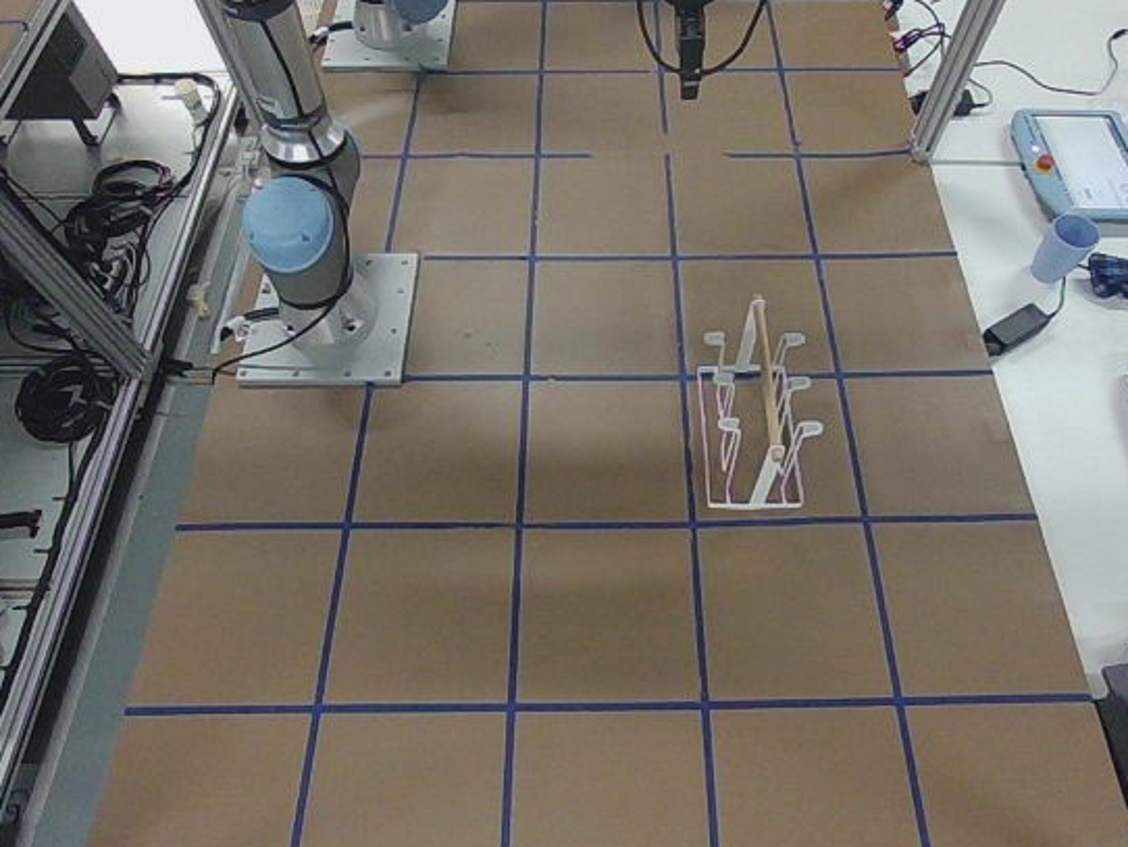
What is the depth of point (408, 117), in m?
1.471
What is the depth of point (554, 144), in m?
1.435
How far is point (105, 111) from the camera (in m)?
2.340
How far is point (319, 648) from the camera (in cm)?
97.9
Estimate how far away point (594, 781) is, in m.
0.906
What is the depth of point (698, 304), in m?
1.247
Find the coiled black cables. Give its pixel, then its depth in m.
(69, 396), 1.990 m
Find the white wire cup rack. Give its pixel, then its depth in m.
(756, 448), 1.118 m
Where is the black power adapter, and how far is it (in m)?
(997, 336), 1.274 m
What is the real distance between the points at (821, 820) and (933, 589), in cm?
32.8
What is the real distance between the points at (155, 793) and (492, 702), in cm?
40.3
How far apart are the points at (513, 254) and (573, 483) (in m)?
0.441
